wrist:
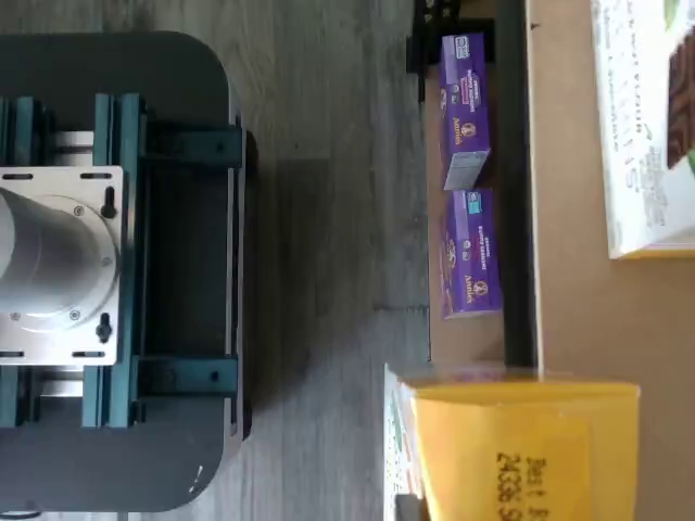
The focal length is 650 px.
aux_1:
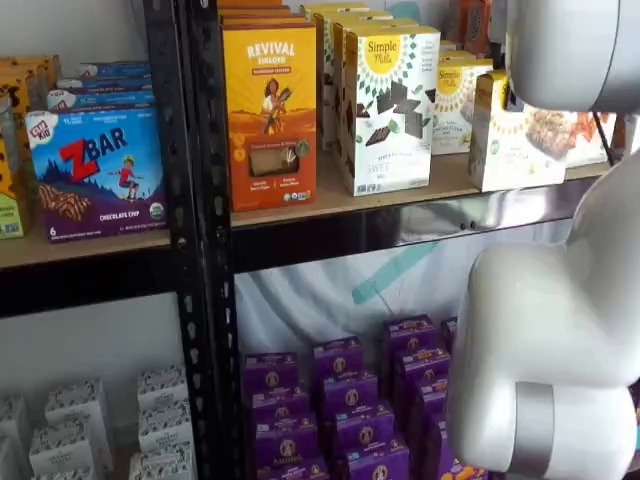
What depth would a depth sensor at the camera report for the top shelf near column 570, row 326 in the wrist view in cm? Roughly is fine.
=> Somewhere near 27 centimeters.
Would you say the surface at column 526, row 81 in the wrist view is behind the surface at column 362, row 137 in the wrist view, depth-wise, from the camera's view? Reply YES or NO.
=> NO
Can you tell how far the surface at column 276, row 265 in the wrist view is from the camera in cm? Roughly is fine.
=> About 100 centimeters.
